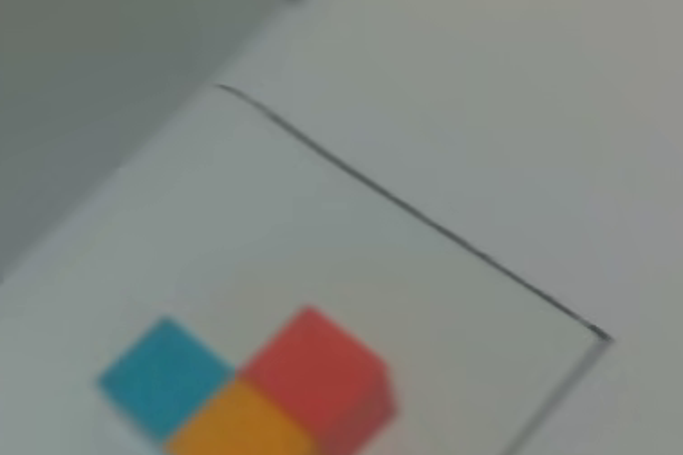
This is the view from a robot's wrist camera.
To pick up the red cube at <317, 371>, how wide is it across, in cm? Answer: 5.4cm.
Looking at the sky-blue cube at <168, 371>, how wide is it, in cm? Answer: 4.0cm.
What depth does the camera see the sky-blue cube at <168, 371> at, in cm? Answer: 43.1cm.
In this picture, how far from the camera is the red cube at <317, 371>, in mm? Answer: 415mm.
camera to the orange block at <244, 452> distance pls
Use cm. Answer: 40.3cm.
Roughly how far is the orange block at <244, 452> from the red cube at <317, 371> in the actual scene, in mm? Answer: 42mm.
